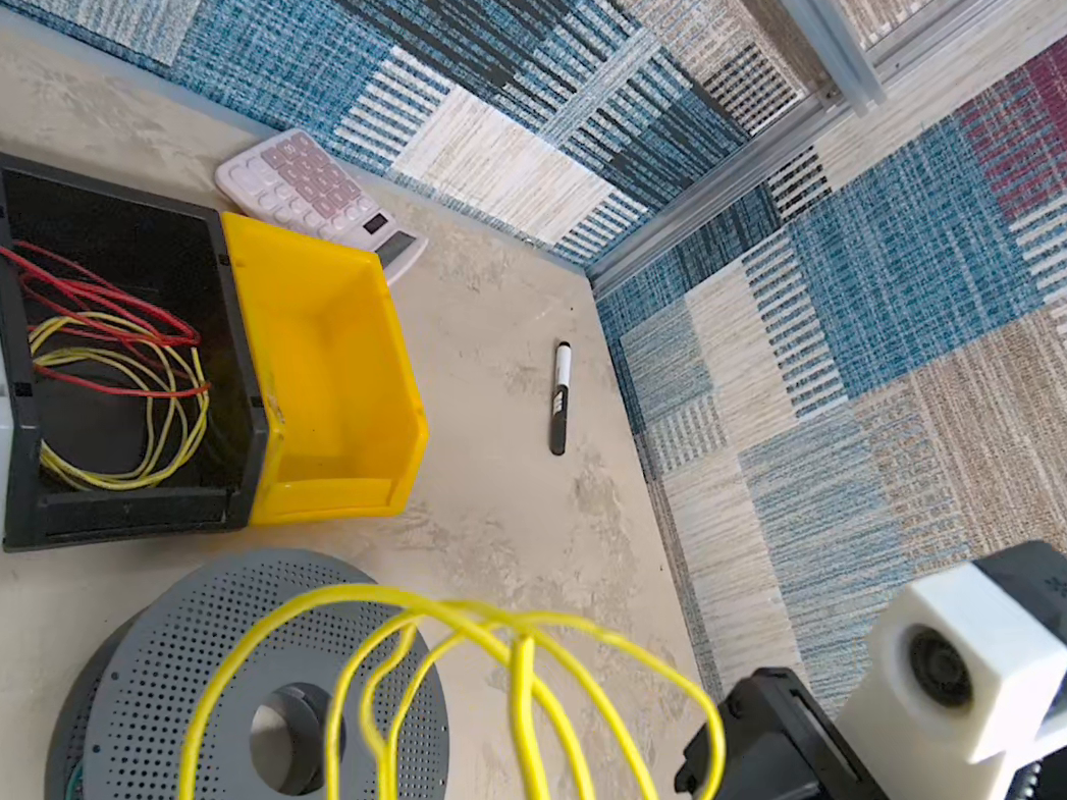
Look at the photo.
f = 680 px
Which way across the photo must the marker at x=557, y=423 be dragged so that it reaches the yellow bin at x=326, y=342? Answer right or left.
=> Left.
depth check: moving the marker at x=557, y=423 to the black bin at x=150, y=241, does it go closer to the camera or farther from it?
=> Closer.
Given the yellow bin at x=326, y=342, is the black bin at x=150, y=241 left or right of it in the image?
=> Left.
relative to the black bin at x=150, y=241, is the marker at x=557, y=423 down or up in the photo
=> Down.
